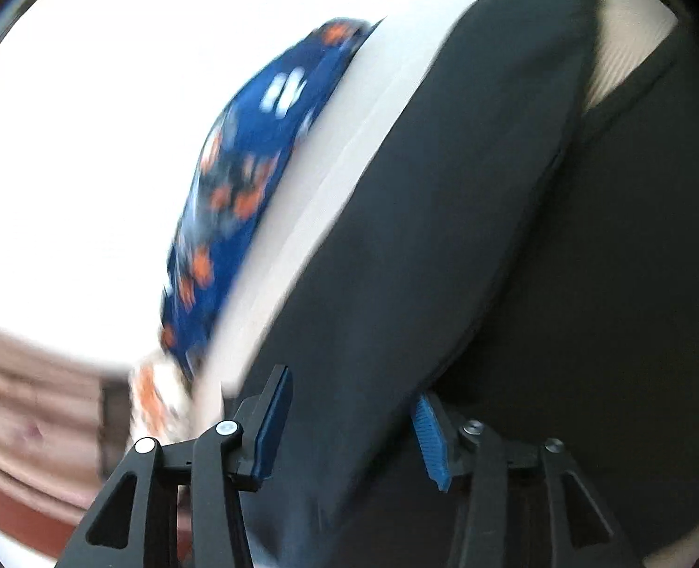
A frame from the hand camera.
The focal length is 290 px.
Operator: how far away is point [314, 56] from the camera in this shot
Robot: I'd estimate 36.5 centimetres.
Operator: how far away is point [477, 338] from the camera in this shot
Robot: I'd estimate 11.0 centimetres.
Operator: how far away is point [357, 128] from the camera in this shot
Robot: I'd estimate 26.7 centimetres.
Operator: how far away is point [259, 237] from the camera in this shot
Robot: I'd estimate 46.2 centimetres.
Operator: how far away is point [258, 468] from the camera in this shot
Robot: I'd estimate 6.0 centimetres.
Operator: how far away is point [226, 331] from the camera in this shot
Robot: I'd estimate 50.4 centimetres.
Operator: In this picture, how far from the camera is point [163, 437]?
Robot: Maybe 64.8 centimetres.
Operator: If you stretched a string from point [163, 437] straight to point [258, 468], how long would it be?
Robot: Close to 90.2 centimetres.
